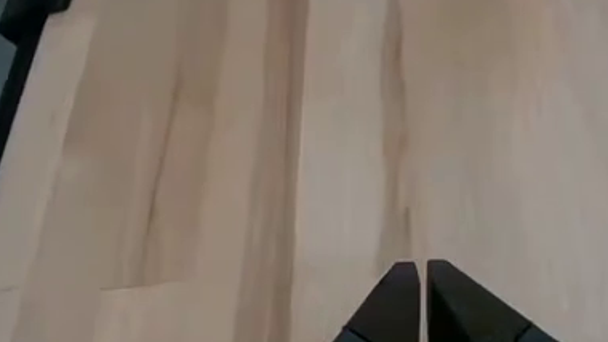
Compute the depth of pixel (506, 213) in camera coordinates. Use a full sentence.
The camera sees pixel (506, 213) at a depth of 0.176 m.

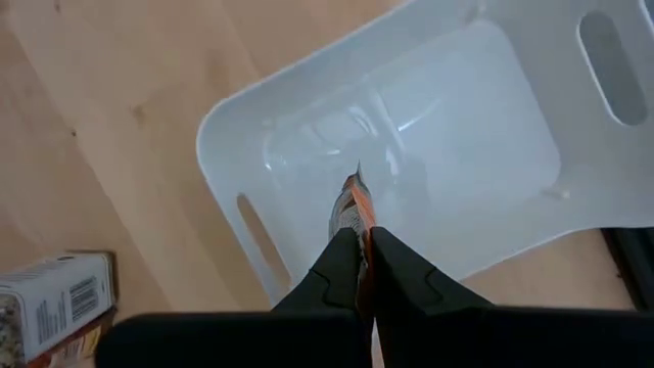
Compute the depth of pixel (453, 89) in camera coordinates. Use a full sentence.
The camera sees pixel (453, 89) at a depth of 0.211 m.

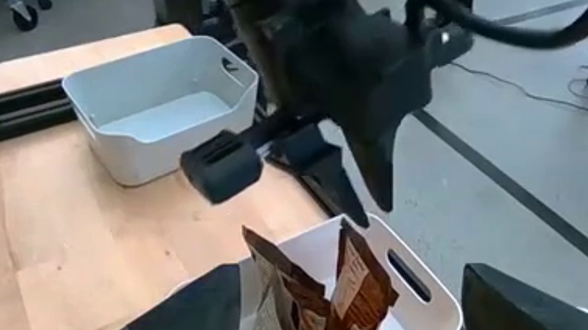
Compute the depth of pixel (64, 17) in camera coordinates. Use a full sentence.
The camera sees pixel (64, 17) at a depth of 2.620 m.

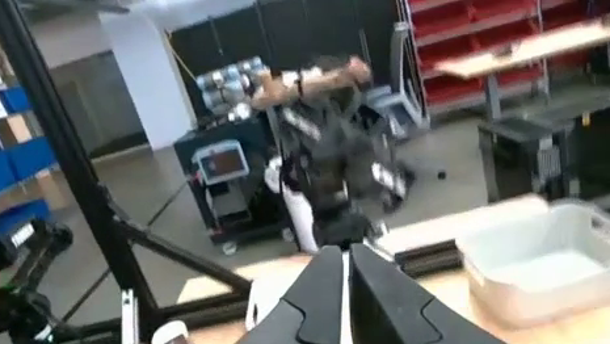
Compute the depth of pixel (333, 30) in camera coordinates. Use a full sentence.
The camera sees pixel (333, 30) at a depth of 4.282 m.

